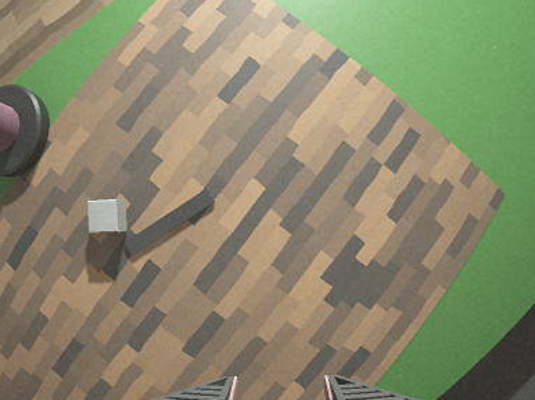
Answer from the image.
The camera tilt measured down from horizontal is 86 degrees.
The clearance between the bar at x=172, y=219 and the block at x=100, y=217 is 0.8 cm.
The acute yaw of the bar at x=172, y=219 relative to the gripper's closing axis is 32 degrees.
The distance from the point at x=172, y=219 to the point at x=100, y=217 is 6.2 cm.
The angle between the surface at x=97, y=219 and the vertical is 90 degrees.
